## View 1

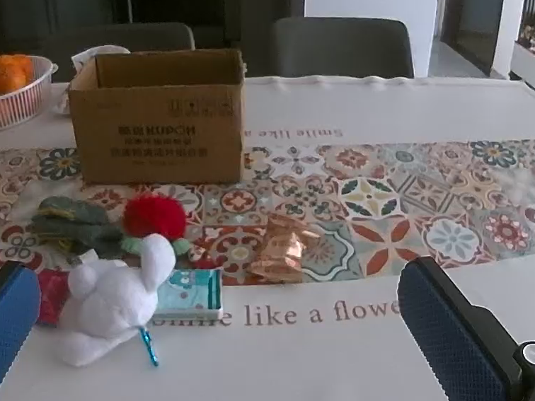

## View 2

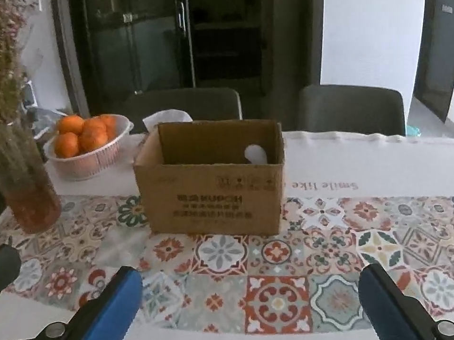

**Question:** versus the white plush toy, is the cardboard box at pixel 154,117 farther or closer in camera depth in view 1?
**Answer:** farther

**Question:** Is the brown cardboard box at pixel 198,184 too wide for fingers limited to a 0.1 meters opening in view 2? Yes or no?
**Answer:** yes

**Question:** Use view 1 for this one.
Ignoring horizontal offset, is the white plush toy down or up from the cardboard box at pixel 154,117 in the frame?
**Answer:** down

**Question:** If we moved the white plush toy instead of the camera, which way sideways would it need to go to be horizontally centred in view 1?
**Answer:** right

